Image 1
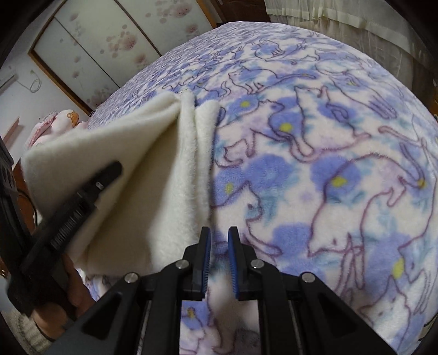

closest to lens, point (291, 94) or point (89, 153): point (89, 153)
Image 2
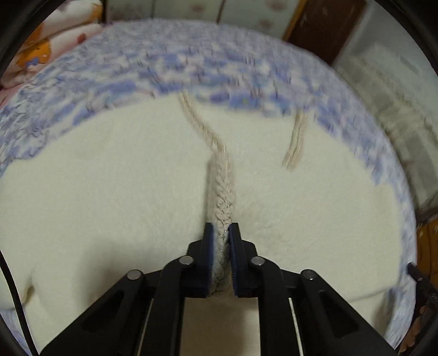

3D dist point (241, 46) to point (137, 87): 51.6cm
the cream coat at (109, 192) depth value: 13.8cm
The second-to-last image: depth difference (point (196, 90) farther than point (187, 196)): 13.5cm
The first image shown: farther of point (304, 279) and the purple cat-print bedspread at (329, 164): the purple cat-print bedspread at (329, 164)
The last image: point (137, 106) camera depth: 19.4cm
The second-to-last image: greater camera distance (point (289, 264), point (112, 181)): point (112, 181)
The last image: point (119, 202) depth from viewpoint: 13.7cm
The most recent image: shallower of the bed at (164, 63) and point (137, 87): point (137, 87)
